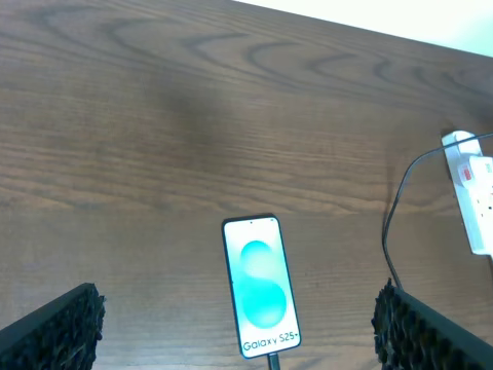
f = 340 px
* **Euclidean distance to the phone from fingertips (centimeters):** 32
